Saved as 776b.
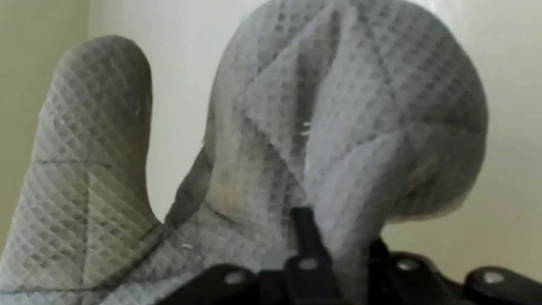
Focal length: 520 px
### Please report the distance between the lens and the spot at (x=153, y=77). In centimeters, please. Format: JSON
{"answer_cm": 36.7}

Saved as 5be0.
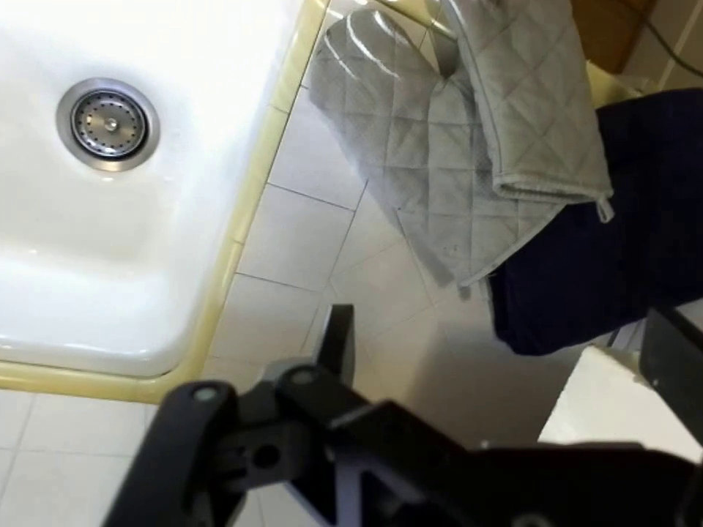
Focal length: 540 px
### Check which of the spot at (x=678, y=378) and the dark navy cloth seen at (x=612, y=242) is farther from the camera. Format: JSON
{"answer": "dark navy cloth seen at (x=612, y=242)"}

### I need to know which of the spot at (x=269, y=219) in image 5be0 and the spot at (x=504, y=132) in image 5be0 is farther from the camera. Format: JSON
{"answer": "spot at (x=269, y=219) in image 5be0"}

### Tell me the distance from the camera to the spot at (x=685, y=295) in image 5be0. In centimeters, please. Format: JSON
{"answer_cm": 68.9}

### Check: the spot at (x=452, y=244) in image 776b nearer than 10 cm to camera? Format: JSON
{"answer": false}

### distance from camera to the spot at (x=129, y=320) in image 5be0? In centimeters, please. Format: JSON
{"answer_cm": 68.3}

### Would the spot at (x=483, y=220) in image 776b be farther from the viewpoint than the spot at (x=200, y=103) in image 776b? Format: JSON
{"answer": false}

